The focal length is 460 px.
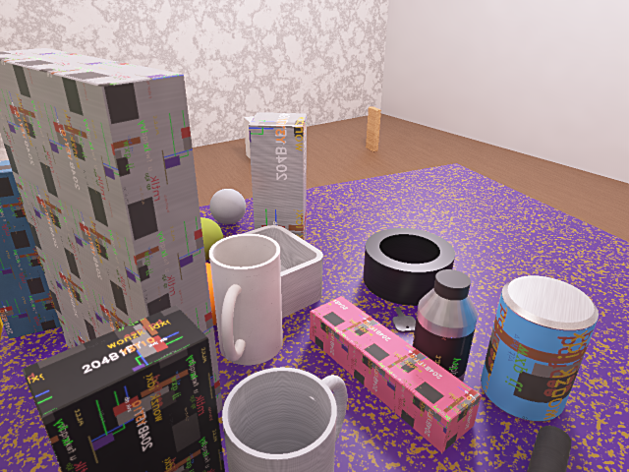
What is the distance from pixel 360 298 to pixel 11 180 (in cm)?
38.8

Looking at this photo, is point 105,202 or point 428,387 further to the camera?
point 428,387

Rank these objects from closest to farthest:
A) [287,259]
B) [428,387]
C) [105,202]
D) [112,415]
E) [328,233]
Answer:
1. [112,415]
2. [105,202]
3. [428,387]
4. [287,259]
5. [328,233]

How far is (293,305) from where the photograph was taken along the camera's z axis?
53.8cm

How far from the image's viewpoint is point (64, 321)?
461 mm

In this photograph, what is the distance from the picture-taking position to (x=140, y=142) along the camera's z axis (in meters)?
0.27

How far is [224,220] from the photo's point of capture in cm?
71.9

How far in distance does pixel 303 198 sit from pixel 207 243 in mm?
140

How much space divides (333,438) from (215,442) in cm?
7.5

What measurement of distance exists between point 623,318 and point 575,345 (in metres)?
0.23

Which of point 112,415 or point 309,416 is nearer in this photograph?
point 112,415

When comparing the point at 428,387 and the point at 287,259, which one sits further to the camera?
the point at 287,259

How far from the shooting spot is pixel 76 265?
1.237 ft

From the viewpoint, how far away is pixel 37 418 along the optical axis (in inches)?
16.01

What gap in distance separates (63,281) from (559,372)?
43.3 cm

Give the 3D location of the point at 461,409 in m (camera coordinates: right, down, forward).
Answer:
(0.118, 0.139, 0.372)

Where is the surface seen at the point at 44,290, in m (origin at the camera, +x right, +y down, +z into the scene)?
(-0.286, 0.058, 0.490)

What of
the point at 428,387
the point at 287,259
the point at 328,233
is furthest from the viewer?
the point at 328,233

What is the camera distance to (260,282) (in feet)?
1.40

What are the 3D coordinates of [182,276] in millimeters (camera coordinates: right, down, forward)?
(-94, 29, 331)

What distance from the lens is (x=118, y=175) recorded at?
27.0 cm

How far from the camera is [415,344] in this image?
440 mm

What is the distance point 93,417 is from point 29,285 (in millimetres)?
322
